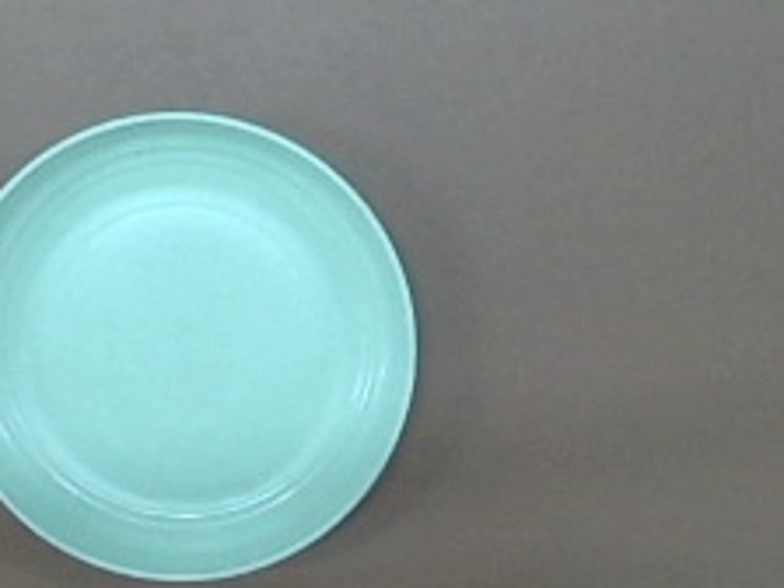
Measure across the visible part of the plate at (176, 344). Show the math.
True size ≈ 19.8 cm
Edge pixels: (178, 113), (178, 579)
Size in the image = 579 - 113 = 466 px
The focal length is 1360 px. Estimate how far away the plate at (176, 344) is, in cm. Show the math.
Distance from the camera = focal length * true size / size in the image = 1360 * 19.8 / 466 = 57.8 cm
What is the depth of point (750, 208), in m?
0.571
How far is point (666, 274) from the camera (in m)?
0.576
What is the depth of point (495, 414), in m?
0.586
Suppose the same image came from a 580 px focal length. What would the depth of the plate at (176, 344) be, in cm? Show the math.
Distance from the camera = focal length * true size / size in the image = 580 * 19.8 / 466 = 24.6 cm
